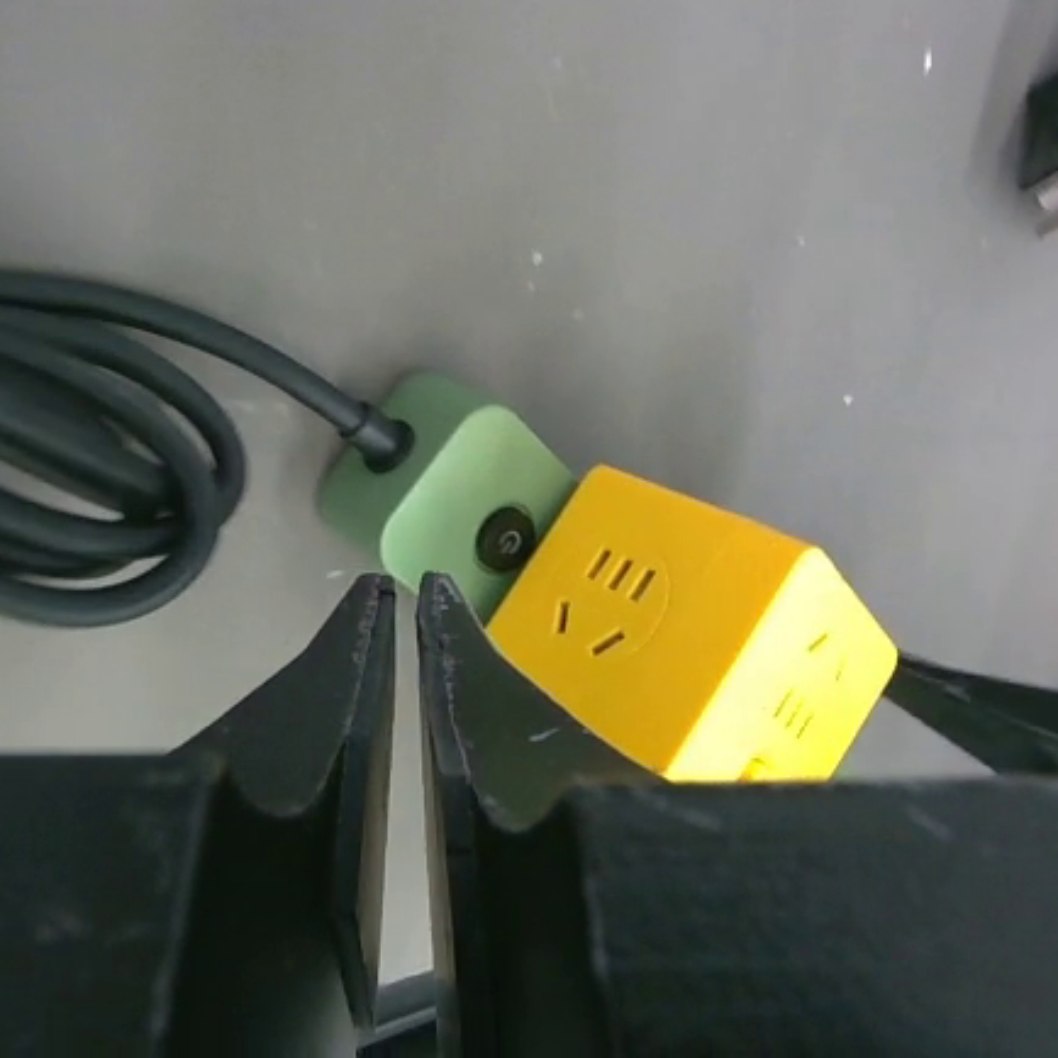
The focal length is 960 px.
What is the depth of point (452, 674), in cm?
10.2
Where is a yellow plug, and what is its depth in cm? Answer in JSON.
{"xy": [695, 632], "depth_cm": 18.8}
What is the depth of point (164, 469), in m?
0.17
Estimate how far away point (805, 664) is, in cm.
19.1
